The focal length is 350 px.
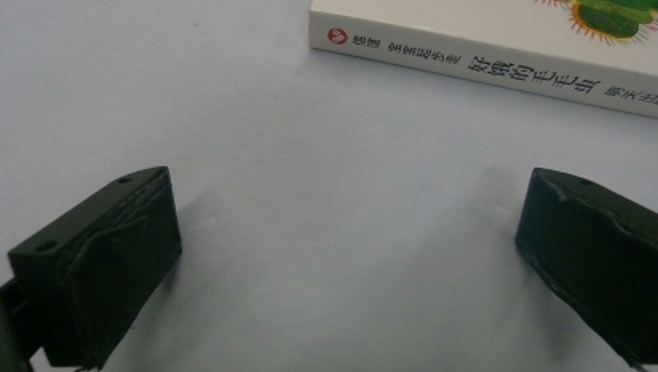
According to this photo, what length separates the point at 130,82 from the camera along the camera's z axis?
118 millimetres

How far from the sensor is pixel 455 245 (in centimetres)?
9.9

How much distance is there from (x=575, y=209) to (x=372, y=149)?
0.191 feet

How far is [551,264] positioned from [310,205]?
6.1 cm

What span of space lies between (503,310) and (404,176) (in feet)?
0.150

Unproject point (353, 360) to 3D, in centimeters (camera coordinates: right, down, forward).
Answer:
(0.6, 4.4, 8.8)

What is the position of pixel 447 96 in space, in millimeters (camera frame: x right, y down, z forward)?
(41, -31, 119)

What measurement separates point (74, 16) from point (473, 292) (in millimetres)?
168

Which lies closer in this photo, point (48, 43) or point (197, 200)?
point (197, 200)

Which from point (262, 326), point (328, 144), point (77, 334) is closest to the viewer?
point (77, 334)

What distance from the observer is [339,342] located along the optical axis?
0.292 ft

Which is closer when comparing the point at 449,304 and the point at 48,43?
the point at 449,304

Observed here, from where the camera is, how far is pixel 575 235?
0.064 meters

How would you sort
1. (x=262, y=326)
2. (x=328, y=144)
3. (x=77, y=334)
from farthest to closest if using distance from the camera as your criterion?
(x=328, y=144)
(x=262, y=326)
(x=77, y=334)

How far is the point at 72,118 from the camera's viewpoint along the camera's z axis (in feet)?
0.368

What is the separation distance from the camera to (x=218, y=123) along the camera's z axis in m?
0.112

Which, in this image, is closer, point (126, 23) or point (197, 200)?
point (197, 200)

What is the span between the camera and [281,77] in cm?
12.0

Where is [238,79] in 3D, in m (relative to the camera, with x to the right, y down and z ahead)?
(-0.031, -0.037, 0.119)

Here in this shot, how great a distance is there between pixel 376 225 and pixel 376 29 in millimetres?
63

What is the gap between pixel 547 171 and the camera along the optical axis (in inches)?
2.96

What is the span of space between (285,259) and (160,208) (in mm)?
36

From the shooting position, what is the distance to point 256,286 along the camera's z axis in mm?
94
